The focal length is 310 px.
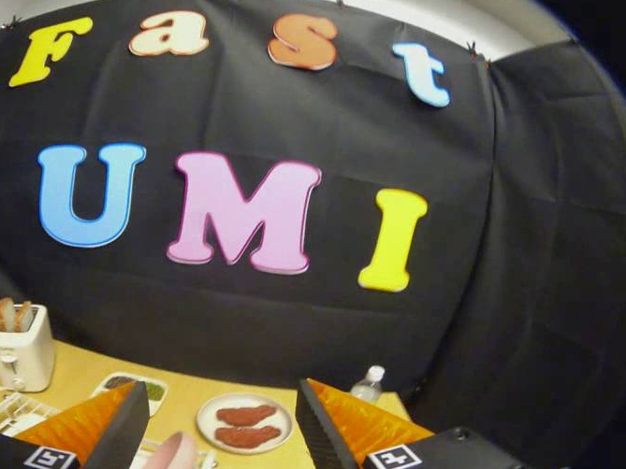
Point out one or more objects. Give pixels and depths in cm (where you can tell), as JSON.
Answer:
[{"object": "white toaster", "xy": [21, 350], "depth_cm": 33.2}, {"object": "water bottle", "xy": [369, 383]}]

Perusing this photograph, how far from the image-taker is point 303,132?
72.7cm

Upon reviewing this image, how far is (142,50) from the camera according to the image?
0.614 meters

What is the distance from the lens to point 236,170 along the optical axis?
27.44 inches

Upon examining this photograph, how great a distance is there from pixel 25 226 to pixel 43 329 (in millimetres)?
369

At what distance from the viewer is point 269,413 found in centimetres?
52.5

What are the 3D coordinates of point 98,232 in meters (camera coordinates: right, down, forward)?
(-0.523, -0.018, 0.626)

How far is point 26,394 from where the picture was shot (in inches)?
13.22

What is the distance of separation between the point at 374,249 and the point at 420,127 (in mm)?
427

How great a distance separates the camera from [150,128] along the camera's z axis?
0.639 m

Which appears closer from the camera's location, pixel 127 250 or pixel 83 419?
pixel 83 419

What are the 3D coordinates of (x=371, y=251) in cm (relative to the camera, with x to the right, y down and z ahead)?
(15.3, 4.8, 79.0)

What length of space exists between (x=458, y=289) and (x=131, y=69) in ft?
3.896

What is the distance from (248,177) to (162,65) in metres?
0.437

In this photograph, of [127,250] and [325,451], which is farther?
[127,250]

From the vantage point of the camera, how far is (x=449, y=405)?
0.781 meters

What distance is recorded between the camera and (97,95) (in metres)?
0.590
